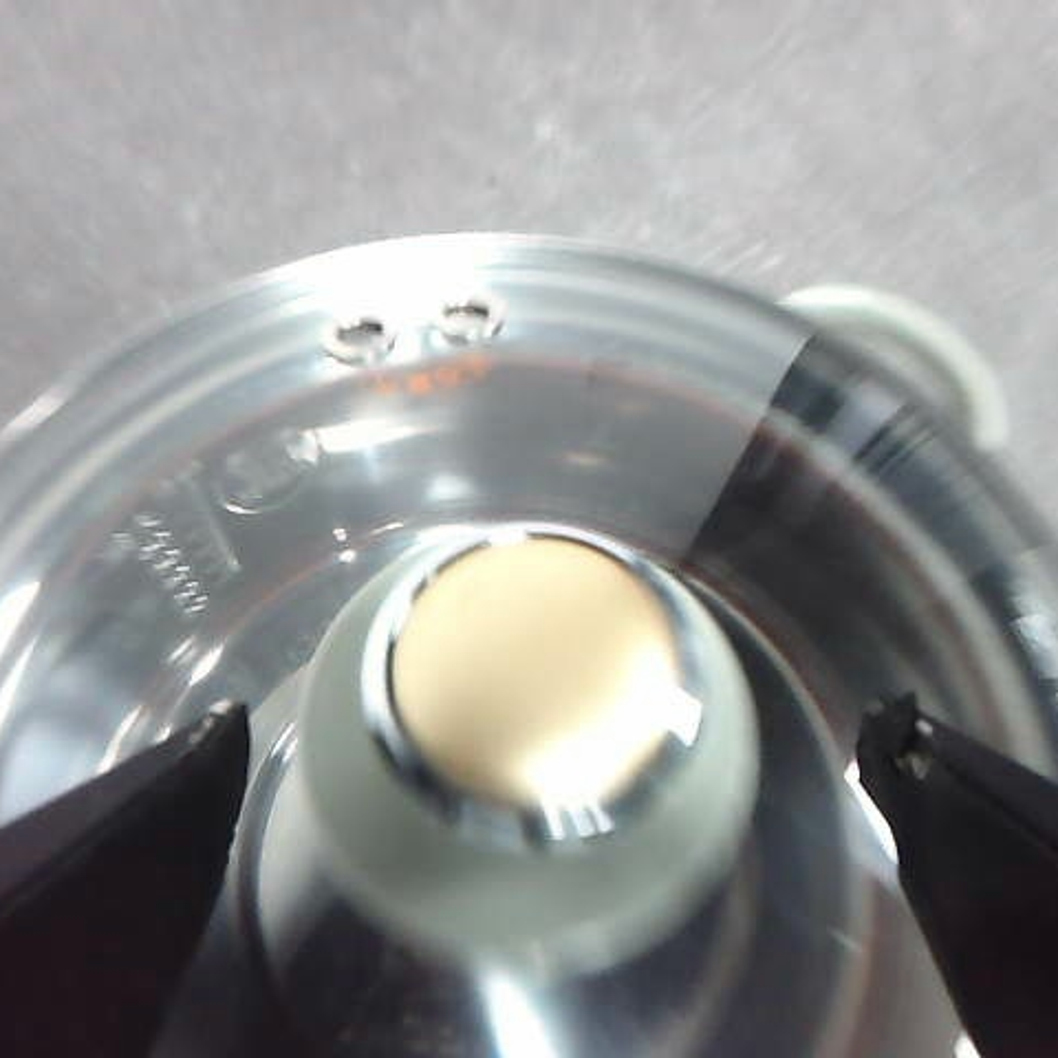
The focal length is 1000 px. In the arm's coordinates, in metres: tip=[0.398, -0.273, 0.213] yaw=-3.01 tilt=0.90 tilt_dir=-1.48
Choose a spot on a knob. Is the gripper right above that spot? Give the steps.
Knob: at (538, 739)
Going straight down, the gripper lands at: (559, 739)
Offset right in the image ≈ -0.003 m
Offset up in the image ≈ 0.000 m
Image right, in the arm's axes = (cos(yaw), sin(yaw)) = (cos(-3.01), sin(-3.01)) = (-0.991, -0.131)
Image up, in the arm's axes = (-sin(yaw), cos(yaw)) = (0.131, -0.991)
Move = offset right × image right + offset up × image up = -0.003 × (-0.991, -0.131) + 0.000 × (0.131, -0.991) = (0.003, 0.000) m
Goal = tip + move = (0.398, -0.273) + (0.003, 0.000) = (0.401, -0.273) m
Distance to move = √(0.003² + 0.000²) = 0.003 m
Lined up (within 0.02 m)? 0.003 < 0.02, so yes
